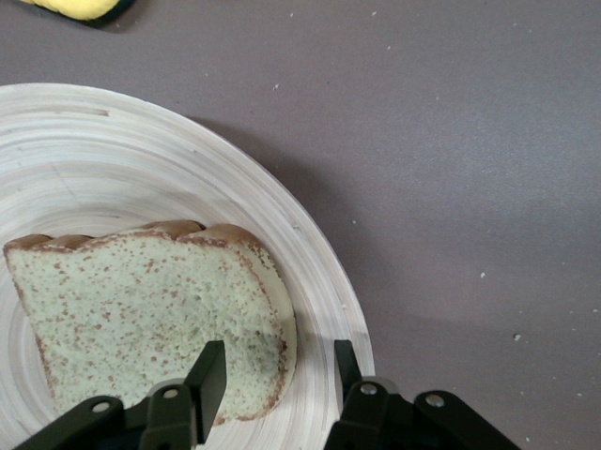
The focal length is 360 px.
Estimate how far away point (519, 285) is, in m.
0.20
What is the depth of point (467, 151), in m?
0.19
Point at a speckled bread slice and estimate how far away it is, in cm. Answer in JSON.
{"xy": [124, 307], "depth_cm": 18.0}
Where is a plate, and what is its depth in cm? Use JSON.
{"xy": [97, 161], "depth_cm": 17.8}
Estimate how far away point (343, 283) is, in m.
0.16
